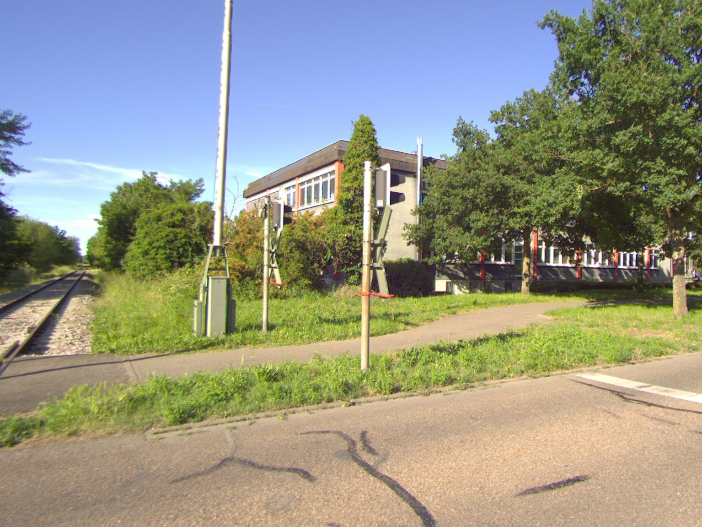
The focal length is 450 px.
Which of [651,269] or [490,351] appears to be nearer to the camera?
[490,351]

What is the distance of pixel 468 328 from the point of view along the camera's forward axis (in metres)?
11.2

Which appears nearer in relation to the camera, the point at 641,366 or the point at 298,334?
the point at 641,366

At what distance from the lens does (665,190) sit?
456 inches

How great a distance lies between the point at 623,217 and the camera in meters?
20.1

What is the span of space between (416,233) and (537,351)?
19954mm

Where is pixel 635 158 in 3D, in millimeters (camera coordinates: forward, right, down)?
(12330, 8089, -2859)

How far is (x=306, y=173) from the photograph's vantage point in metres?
30.5

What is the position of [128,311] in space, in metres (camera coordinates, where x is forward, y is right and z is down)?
(10.03, -4.78, 0.99)

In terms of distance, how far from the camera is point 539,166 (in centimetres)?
1885

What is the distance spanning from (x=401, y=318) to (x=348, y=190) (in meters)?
7.71

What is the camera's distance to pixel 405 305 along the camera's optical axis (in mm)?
15050

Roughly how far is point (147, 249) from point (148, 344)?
1419 centimetres

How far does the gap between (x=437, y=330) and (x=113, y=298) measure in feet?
29.0

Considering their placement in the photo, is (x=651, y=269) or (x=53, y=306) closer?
(x=53, y=306)

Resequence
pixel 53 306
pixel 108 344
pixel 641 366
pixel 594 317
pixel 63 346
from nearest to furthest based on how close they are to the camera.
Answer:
pixel 641 366 → pixel 108 344 → pixel 63 346 → pixel 594 317 → pixel 53 306

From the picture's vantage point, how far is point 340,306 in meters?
14.6

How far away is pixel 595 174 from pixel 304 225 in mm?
10919

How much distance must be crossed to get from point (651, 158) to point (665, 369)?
8354mm

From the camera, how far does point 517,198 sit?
18943 millimetres

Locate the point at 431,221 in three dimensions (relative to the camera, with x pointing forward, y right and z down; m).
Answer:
(26.68, 4.80, -2.38)

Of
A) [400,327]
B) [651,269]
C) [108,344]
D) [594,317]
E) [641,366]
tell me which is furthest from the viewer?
[651,269]

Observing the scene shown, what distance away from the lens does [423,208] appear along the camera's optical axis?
2658cm
